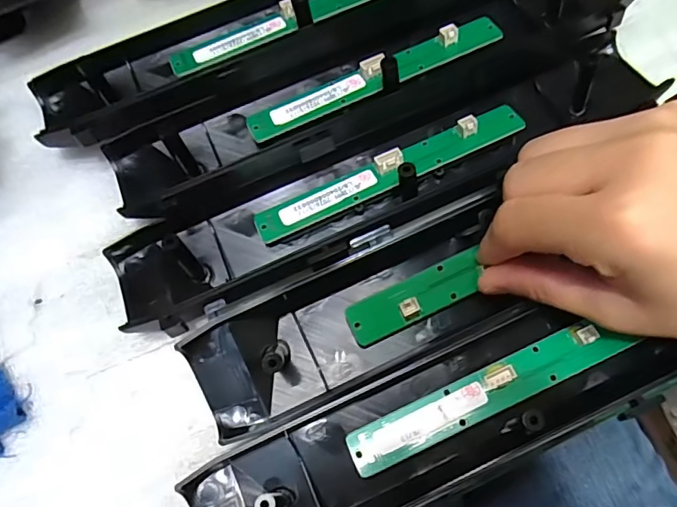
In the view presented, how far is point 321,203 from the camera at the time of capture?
24.2 cm

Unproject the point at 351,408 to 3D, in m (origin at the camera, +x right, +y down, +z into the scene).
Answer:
(0.006, 0.069, 0.220)

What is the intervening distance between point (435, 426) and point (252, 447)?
0.079 meters

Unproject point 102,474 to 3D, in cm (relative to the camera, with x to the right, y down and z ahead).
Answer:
(-10.0, 9.4, 21.7)

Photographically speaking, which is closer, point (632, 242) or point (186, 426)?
point (632, 242)

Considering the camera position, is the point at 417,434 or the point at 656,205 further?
the point at 417,434

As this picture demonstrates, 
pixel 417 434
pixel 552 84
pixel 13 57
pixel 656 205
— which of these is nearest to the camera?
pixel 656 205

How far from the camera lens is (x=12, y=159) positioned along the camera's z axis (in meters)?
0.266

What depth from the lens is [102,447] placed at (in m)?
0.220

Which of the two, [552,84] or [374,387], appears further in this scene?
[552,84]

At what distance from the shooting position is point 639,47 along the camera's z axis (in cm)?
26.9

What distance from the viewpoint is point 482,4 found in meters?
0.278

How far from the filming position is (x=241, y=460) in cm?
21.5

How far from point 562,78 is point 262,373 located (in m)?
0.208

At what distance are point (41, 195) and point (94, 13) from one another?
112 millimetres

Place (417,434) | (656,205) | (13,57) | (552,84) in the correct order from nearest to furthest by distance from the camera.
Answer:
(656,205)
(417,434)
(552,84)
(13,57)

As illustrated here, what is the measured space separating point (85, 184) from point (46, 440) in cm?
12.1

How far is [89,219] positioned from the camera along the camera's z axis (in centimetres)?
25.8

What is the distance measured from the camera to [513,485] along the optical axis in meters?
0.392

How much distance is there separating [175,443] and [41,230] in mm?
124

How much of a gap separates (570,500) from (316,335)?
0.275 meters

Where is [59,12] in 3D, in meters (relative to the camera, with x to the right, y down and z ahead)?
(-0.153, -0.133, 0.297)

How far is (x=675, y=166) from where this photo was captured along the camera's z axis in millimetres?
146
